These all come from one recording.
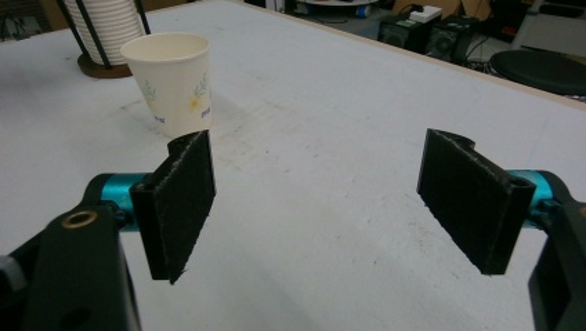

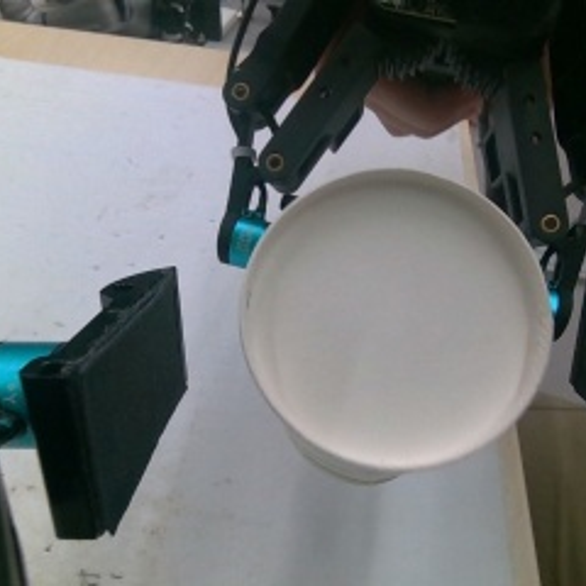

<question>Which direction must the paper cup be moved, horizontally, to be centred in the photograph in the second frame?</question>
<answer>left</answer>
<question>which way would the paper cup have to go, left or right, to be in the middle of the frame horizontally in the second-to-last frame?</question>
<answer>right</answer>
